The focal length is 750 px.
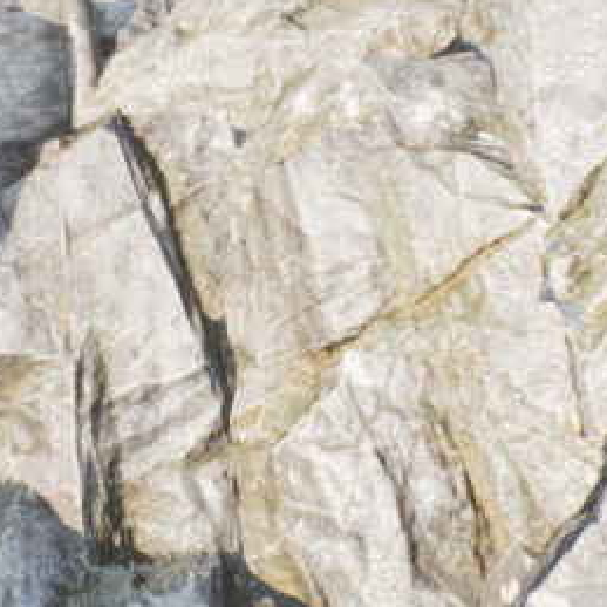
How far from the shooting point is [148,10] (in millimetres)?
26260

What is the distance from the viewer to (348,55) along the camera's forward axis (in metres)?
22.3

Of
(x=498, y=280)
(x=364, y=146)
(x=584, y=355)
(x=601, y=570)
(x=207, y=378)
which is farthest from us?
(x=207, y=378)

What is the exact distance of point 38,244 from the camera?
22.9 metres

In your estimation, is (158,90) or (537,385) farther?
(158,90)

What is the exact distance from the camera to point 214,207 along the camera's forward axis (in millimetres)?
22925

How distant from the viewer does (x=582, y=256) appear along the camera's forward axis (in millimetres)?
15889

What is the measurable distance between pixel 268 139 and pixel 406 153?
520 centimetres

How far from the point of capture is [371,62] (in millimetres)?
20110

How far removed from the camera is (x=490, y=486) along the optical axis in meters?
16.5

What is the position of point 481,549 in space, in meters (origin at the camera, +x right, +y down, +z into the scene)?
(3.35, 4.60, 16.44)

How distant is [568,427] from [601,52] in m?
8.19

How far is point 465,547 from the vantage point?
54.2ft

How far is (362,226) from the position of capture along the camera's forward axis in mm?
18904

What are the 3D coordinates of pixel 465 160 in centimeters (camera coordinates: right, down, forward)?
(368, -340, 1765)

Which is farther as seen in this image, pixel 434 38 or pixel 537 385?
pixel 434 38

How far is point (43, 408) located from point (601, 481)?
46.9 ft

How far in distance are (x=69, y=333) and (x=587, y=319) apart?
1380 cm

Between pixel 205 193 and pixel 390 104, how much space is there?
6.73 meters

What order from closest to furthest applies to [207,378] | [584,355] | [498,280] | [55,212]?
[584,355], [498,280], [207,378], [55,212]

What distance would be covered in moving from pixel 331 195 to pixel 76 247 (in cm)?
843

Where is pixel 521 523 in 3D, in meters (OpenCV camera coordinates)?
(4.01, 3.97, 15.96)

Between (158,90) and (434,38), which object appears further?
(158,90)
